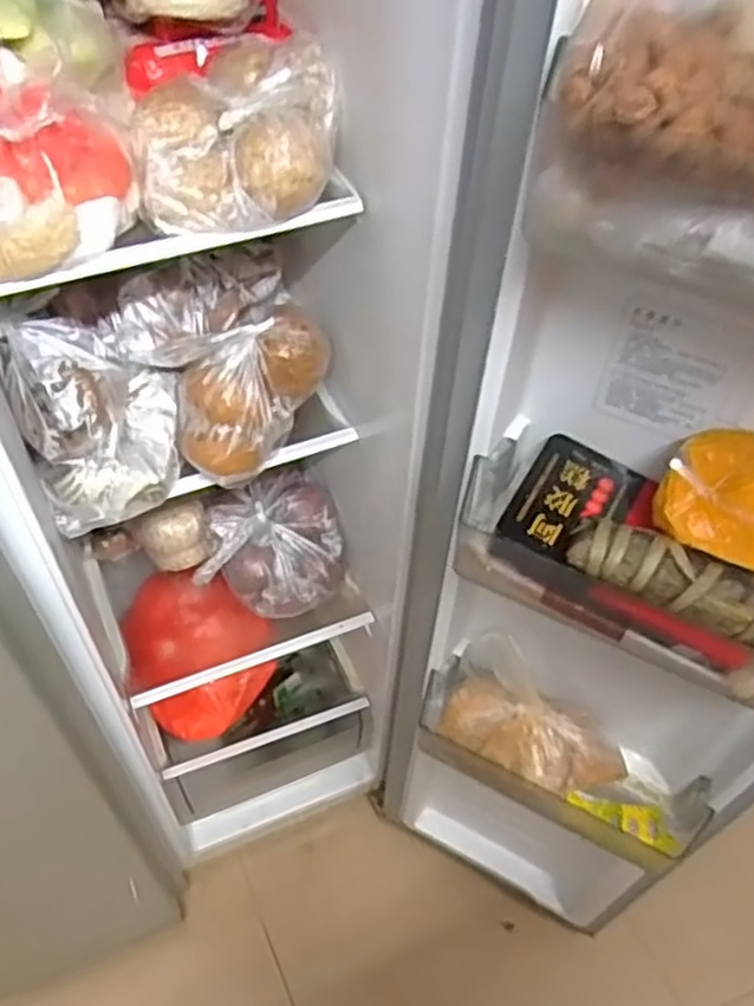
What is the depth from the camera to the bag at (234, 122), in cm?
65.4
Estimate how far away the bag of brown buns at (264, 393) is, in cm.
87.5
